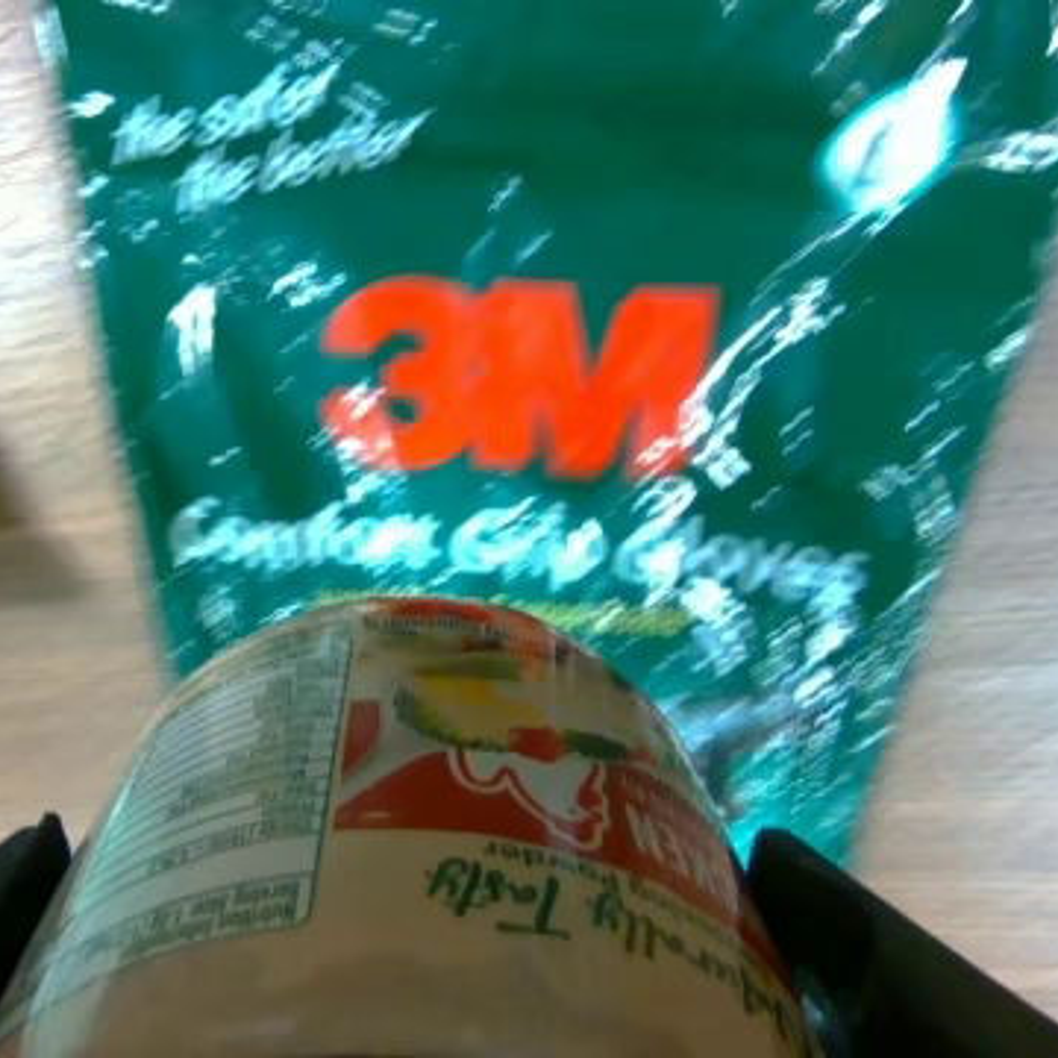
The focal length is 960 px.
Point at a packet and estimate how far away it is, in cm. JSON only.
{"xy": [568, 265], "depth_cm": 14.0}
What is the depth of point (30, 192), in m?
0.156
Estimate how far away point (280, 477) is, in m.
0.160
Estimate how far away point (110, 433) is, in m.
0.172
